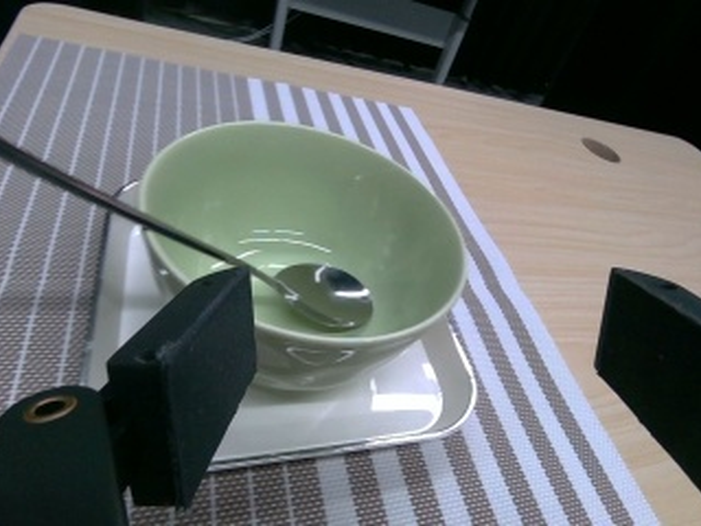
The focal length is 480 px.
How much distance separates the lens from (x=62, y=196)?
24.6 cm

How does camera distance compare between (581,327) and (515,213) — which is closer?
(581,327)

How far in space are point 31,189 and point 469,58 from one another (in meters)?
2.577

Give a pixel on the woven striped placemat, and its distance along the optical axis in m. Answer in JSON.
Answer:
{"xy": [20, 220], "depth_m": 0.228}

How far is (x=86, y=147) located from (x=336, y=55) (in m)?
2.219

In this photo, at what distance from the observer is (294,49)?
7.183ft

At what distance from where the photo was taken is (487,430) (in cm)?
21.3

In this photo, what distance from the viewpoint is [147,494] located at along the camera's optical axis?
6.7 centimetres

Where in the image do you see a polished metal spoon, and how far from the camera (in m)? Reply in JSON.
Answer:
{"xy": [327, 296], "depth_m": 0.219}

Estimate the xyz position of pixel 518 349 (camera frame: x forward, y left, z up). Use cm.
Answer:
(25.6, -9.2, -4.8)

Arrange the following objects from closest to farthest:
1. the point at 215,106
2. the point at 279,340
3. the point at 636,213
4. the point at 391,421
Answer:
the point at 279,340 < the point at 391,421 < the point at 215,106 < the point at 636,213

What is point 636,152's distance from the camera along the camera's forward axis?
560 millimetres

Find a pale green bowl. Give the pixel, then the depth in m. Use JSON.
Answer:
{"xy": [305, 235], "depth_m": 0.240}

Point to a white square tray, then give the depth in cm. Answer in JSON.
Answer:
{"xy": [415, 399], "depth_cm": 21.2}

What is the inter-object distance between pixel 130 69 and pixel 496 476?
35.3 centimetres

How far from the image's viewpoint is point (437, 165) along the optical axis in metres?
0.380

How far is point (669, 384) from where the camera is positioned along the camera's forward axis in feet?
0.254

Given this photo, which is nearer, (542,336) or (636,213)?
(542,336)

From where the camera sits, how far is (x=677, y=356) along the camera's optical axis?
7.5 cm

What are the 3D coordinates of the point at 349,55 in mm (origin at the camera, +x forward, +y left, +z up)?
(2345, 2, 1020)

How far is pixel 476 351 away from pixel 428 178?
0.160 meters
